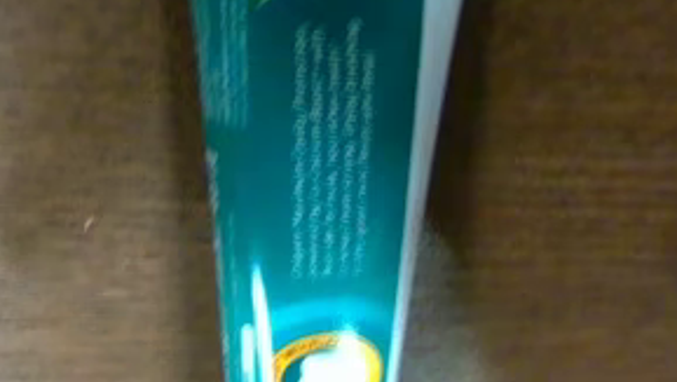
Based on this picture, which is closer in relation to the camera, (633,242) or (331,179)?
(331,179)

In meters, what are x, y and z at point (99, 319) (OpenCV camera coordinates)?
(-0.036, 0.019, 0.111)

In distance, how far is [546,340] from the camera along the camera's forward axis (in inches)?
4.82

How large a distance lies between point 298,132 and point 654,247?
0.060 m

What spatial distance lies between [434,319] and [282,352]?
0.103ft

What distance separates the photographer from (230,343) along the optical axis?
97 mm

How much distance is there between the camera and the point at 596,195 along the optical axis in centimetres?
11.1

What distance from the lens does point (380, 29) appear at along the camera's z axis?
0.269 feet

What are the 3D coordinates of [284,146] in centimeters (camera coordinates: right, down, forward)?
(-0.6, -0.5, 8.5)

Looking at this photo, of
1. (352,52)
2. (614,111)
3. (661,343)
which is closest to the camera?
(352,52)

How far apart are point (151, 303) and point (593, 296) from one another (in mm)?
66

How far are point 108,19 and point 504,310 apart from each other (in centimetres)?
7.1

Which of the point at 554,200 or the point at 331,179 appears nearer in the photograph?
the point at 331,179

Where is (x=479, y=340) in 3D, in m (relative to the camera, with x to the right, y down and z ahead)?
(0.021, 0.023, 0.121)

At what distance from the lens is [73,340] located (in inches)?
4.42

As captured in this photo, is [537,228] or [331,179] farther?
[537,228]

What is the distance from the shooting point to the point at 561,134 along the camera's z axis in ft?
0.345

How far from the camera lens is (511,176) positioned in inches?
4.24

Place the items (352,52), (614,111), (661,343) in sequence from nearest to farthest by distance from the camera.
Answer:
(352,52), (614,111), (661,343)

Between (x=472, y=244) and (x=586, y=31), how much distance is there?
0.107ft

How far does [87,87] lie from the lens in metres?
0.093

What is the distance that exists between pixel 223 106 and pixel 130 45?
0.018m

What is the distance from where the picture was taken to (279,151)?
85 mm
